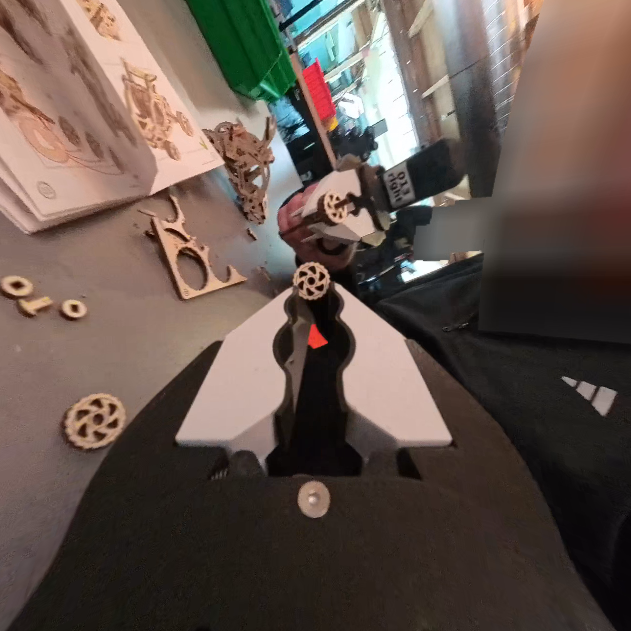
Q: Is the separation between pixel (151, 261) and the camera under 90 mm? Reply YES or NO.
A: NO
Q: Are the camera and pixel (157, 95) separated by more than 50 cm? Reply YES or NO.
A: NO
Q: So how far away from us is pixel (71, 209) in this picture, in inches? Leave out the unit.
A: 4.8
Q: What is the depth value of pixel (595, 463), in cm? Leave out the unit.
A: 17.8
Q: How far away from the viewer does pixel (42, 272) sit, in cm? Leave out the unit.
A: 11.3
